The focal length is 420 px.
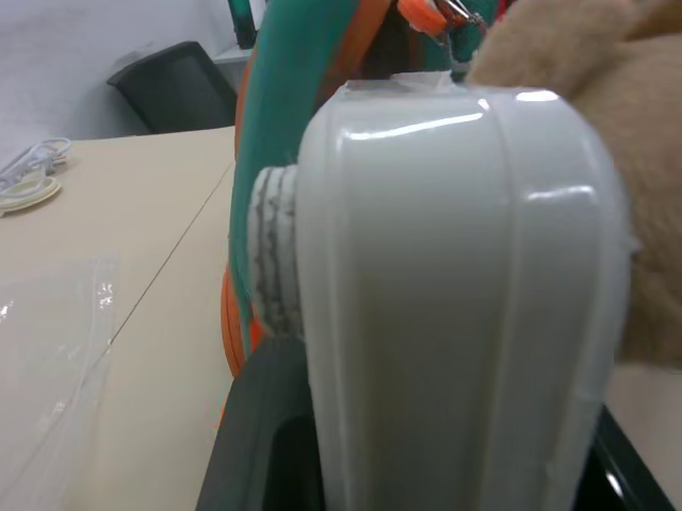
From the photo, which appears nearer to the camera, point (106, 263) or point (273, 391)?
point (273, 391)

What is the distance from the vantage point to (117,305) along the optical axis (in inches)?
14.65

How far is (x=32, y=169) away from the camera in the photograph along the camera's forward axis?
0.648 meters

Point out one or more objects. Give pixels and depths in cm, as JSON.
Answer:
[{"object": "white case", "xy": [457, 286], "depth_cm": 5.7}]

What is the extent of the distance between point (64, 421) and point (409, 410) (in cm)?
31.0

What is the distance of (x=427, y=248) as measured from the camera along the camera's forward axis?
0.057m

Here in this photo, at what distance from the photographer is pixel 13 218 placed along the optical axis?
534mm

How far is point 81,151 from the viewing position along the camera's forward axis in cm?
73.9

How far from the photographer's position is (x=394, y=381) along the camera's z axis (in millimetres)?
59

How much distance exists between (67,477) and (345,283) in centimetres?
28.7

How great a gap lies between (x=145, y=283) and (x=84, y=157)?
1.495 ft

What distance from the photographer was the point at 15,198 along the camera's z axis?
1.900 feet

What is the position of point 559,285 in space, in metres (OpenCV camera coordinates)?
(0.028, 0.004, 0.054)

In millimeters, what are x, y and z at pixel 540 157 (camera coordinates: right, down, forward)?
(26, -13, 55)

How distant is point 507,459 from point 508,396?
0.011 meters

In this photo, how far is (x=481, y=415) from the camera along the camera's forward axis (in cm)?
6.0

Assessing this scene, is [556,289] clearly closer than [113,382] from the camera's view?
Yes

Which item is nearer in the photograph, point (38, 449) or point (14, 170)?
point (38, 449)
